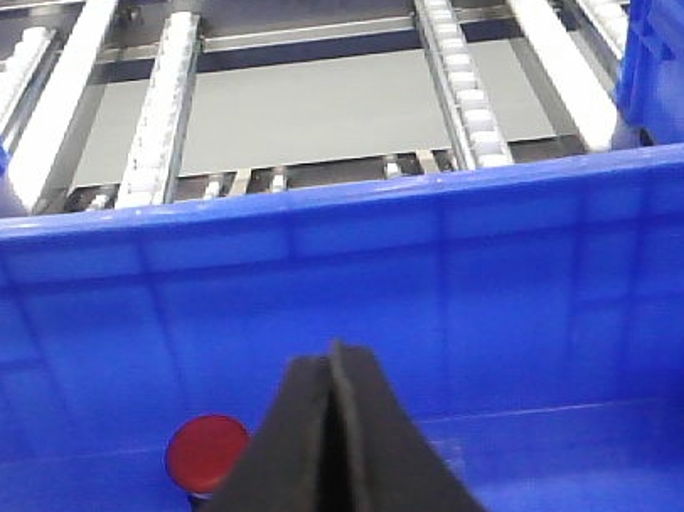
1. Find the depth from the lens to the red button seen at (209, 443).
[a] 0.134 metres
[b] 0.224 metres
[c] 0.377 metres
[c] 0.377 metres
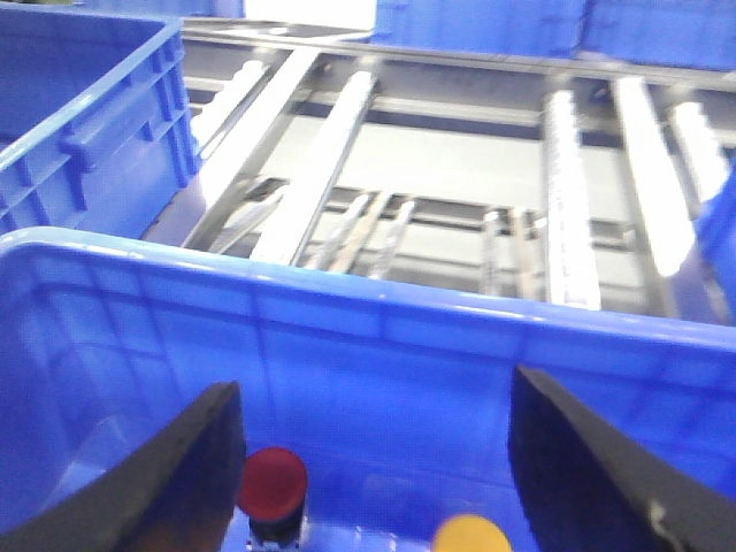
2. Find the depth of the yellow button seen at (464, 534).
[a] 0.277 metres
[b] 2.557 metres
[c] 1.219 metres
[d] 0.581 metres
[a] 0.277 metres
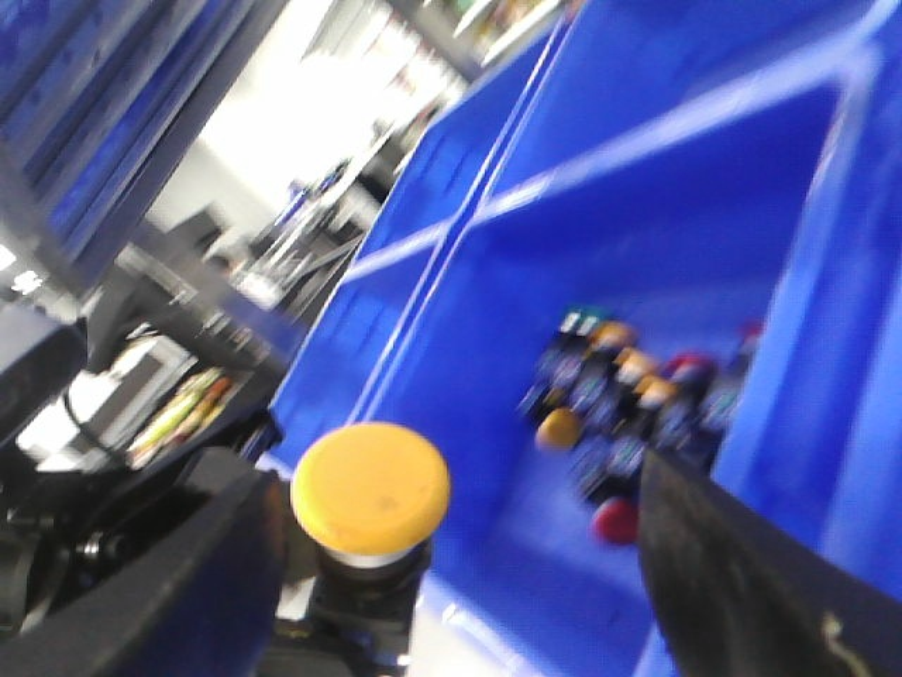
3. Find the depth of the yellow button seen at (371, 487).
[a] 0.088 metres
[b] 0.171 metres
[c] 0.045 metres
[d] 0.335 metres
[b] 0.171 metres
